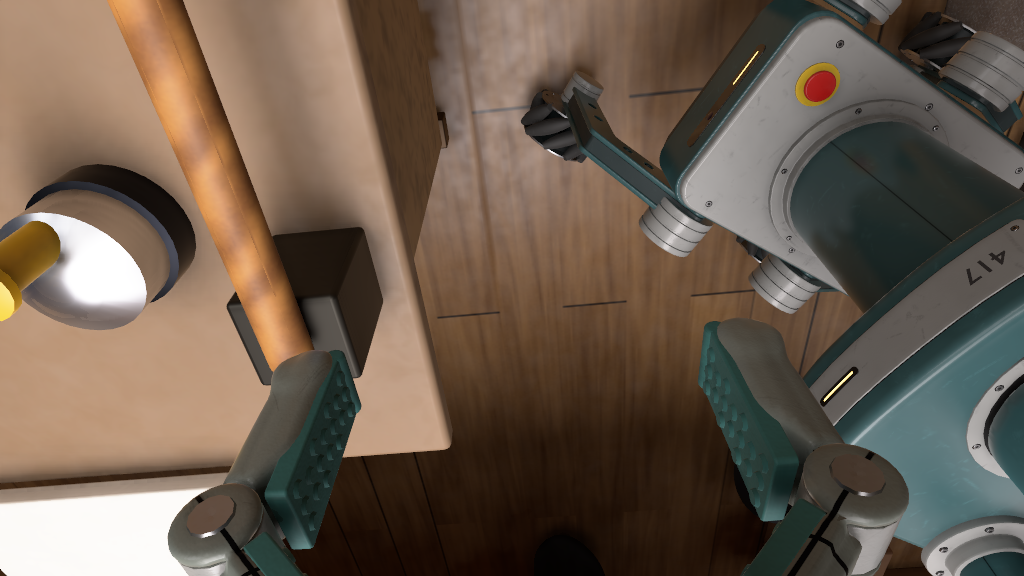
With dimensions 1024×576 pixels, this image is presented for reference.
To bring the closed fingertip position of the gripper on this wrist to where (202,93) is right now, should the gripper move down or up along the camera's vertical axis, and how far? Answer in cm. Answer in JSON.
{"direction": "up", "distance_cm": 10.3}

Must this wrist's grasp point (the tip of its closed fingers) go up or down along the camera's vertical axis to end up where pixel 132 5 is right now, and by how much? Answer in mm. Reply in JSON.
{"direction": "up", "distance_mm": 130}

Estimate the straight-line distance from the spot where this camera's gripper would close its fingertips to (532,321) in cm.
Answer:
129.7

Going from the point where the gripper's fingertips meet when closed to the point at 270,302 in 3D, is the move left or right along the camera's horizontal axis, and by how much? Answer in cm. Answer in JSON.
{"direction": "left", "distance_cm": 13.7}

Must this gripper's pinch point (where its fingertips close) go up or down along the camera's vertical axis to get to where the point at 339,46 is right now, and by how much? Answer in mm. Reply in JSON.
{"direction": "up", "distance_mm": 164}

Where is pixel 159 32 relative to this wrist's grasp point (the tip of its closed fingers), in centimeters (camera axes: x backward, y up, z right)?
(-12.7, 12.3, -15.1)

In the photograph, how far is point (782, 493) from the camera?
0.089 m

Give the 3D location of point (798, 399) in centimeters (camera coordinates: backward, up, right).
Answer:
(-9.4, -1.8, 4.6)

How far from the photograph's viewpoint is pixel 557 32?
1.048 metres

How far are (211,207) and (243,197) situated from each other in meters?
0.016

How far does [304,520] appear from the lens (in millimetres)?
94

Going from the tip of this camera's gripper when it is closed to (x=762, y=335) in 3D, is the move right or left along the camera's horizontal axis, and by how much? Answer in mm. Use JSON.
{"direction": "right", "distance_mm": 43}

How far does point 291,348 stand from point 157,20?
0.179m

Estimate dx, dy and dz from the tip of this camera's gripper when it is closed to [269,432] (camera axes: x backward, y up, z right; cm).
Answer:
(2.1, -0.9, -4.3)

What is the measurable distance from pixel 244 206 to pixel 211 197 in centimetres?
1.6

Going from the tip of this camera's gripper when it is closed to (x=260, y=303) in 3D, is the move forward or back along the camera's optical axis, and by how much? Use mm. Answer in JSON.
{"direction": "forward", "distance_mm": 204}

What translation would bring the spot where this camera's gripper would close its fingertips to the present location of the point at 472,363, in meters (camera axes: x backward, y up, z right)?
(-1.368, -0.177, -0.103)

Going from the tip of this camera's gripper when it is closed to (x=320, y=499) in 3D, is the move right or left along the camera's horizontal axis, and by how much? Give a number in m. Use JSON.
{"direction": "left", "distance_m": 0.035}

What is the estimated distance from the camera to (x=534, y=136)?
1.051 metres

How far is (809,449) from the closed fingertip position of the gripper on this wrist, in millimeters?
53
